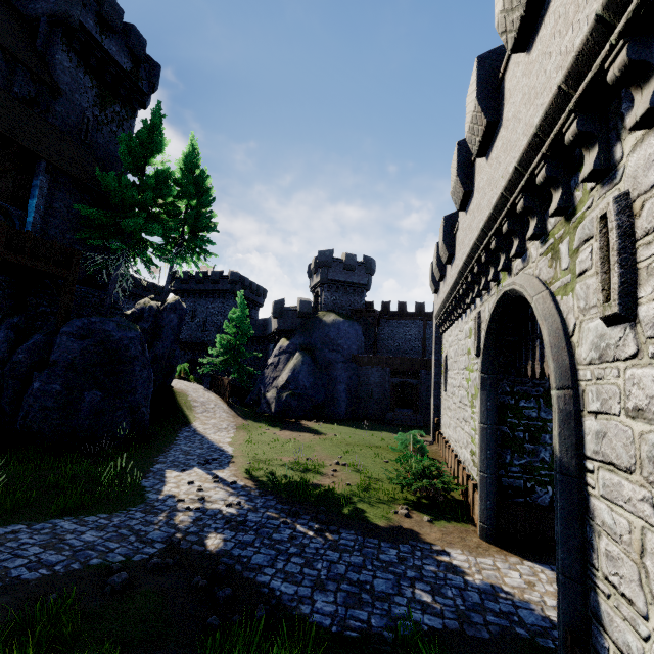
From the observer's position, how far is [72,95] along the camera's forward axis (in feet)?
69.1

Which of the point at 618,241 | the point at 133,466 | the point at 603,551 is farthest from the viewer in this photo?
the point at 133,466

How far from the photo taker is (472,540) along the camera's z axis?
9039mm

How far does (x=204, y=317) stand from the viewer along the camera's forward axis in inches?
1896

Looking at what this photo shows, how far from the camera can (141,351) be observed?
16734 millimetres

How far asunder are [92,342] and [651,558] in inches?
722

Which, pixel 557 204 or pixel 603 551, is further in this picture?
pixel 557 204

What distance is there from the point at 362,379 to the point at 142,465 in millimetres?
20543

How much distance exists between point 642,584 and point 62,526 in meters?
10.8

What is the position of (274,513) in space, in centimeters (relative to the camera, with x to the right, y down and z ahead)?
(-159, 562, 986)

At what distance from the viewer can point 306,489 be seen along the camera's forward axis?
39.1ft

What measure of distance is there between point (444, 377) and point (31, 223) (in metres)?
23.1

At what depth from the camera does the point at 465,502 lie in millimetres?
11312

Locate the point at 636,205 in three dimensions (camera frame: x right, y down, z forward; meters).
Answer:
(3.47, -1.36, 3.67)

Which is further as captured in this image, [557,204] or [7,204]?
[7,204]

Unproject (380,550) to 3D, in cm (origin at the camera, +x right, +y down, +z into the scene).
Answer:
(135, 560, 820)

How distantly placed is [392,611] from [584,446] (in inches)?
182

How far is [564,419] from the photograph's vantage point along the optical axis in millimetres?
4750

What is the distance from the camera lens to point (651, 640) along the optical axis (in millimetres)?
3227

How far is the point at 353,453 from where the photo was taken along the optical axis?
17750 millimetres

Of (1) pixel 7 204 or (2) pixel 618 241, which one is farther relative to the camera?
(1) pixel 7 204

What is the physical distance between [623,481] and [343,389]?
26408 millimetres

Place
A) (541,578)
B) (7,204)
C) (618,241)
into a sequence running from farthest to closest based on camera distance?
(7,204)
(541,578)
(618,241)
